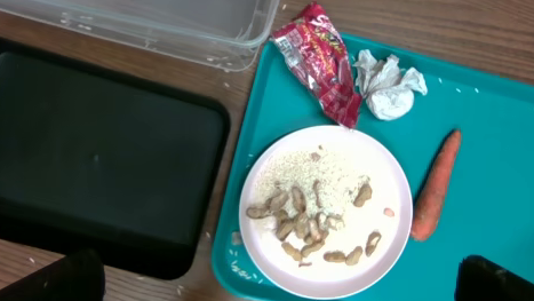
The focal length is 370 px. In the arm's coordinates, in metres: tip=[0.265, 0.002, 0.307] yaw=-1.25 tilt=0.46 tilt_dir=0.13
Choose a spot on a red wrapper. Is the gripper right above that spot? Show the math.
Red wrapper: at (309, 44)
Where the gripper would land: (253, 170)
Offset right in the image ≈ 0.057 m
Offset up in the image ≈ 0.131 m
Image right, in the arm's axes = (cos(yaw), sin(yaw)) = (cos(-1.25), sin(-1.25)) = (0.315, -0.949)
Image up, in the arm's axes = (-sin(yaw), cos(yaw)) = (0.949, 0.315)
Move = offset right × image right + offset up × image up = 0.057 × (0.315, -0.949) + 0.131 × (0.949, 0.315) = (0.142, -0.013) m
New position = tip + move = (0.265, 0.002) + (0.142, -0.013) = (0.407, -0.011) m
Length of the move = √(0.142² + (-0.013)²) = 0.143 m
Lined up (within 0.02 m)? 0.143 ≥ 0.02, so no
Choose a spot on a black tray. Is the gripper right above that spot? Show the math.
Black tray: at (72, 144)
Where the gripper would land: (253, 170)
Offset right in the image ≈ -0.192 m
Offset up in the image ≈ 0.024 m
Image right, in the arm's axes = (cos(yaw), sin(yaw)) = (cos(-1.25), sin(-1.25)) = (0.315, -0.949)
Image up, in the arm's axes = (-sin(yaw), cos(yaw)) = (0.949, 0.315)
Move = offset right × image right + offset up × image up = -0.192 × (0.315, -0.949) + 0.024 × (0.949, 0.315) = (-0.038, 0.190) m
New position = tip + move = (0.265, 0.002) + (-0.038, 0.190) = (0.227, 0.192) m
Length of the move = √((-0.038)² + 0.190²) = 0.194 m
Lined up (within 0.02 m)? 0.194 ≥ 0.02, so no
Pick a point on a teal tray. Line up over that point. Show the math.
Teal tray: at (525, 125)
Where the gripper would land: (253, 170)
Offset right in the image ≈ 0.317 m
Offset up in the image ≈ 0.052 m
Image right, in the arm's axes = (cos(yaw), sin(yaw)) = (cos(-1.25), sin(-1.25)) = (0.315, -0.949)
Image up, in the arm's axes = (-sin(yaw), cos(yaw)) = (0.949, 0.315)
Move = offset right × image right + offset up × image up = 0.317 × (0.315, -0.949) + 0.052 × (0.949, 0.315) = (0.149, -0.284) m
New position = tip + move = (0.265, 0.002) + (0.149, -0.284) = (0.414, -0.282) m
Length of the move = √(0.149² + (-0.284)²) = 0.321 m
Lined up before moving (within 0.02 m)? 0.321 ≥ 0.02, so no
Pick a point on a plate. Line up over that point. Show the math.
Plate: at (347, 280)
Where the gripper would land: (253, 170)
Offset right in the image ≈ 0.104 m
Offset up in the image ≈ -0.123 m
Image right, in the arm's axes = (cos(yaw), sin(yaw)) = (cos(-1.25), sin(-1.25)) = (0.315, -0.949)
Image up, in the arm's axes = (-sin(yaw), cos(yaw)) = (0.949, 0.315)
Move = offset right × image right + offset up × image up = 0.104 × (0.315, -0.949) + (-0.123) × (0.949, 0.315) = (-0.084, -0.137) m
New position = tip + move = (0.265, 0.002) + (-0.084, -0.137) = (0.181, -0.135) m
Length of the move = √((-0.084)² + (-0.137)²) = 0.161 m
Lined up before moving (within 0.02 m)? 0.161 ≥ 0.02, so no
